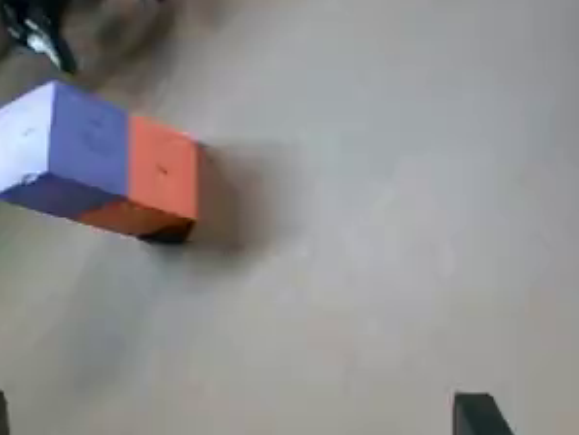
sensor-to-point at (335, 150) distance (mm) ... 453
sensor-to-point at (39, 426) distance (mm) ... 561
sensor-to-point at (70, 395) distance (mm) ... 548
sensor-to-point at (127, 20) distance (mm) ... 616
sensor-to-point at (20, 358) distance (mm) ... 596
